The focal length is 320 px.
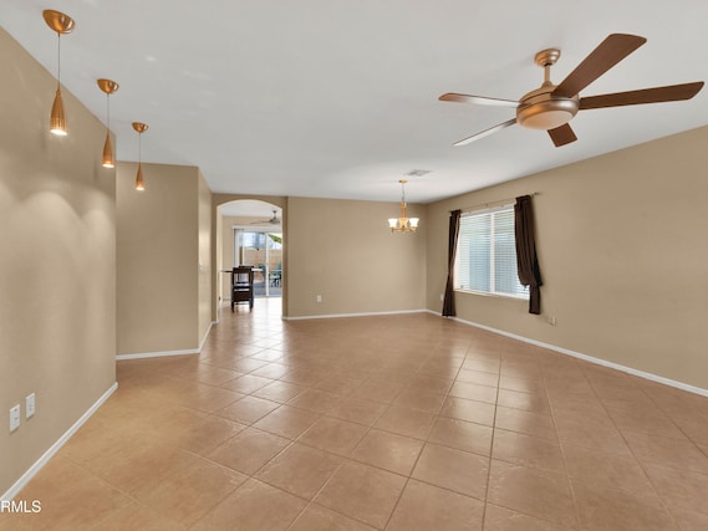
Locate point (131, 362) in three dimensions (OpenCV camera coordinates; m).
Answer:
(-2.83, 1.23, 4.06)

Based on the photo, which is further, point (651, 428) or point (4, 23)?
point (651, 428)

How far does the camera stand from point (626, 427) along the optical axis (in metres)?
2.61

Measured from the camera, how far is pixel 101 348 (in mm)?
2904

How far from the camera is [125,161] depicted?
162 inches

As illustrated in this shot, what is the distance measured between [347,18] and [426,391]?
10.2 ft

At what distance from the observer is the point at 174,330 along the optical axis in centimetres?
436

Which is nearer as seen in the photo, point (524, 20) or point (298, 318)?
point (524, 20)

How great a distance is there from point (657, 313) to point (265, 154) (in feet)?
15.8

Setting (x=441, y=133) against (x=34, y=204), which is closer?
(x=34, y=204)

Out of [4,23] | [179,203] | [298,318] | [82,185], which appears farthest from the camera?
[298,318]

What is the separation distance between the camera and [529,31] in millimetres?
1803

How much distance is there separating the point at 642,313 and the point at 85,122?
5.84 metres

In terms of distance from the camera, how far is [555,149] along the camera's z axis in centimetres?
383

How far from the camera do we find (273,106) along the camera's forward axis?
2.68m

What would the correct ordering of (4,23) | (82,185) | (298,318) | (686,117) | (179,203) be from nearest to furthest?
(4,23)
(82,185)
(686,117)
(179,203)
(298,318)

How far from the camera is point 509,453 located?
2.25 metres

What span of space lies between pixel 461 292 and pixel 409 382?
3.61m

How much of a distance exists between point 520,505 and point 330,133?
3261mm

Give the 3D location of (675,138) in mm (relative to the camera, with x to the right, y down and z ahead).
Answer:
(3321, -1315, 3400)

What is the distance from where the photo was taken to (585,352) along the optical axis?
14.1ft

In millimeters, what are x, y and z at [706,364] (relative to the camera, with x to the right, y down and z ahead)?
(3446, 975, 3221)

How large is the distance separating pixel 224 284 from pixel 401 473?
894cm
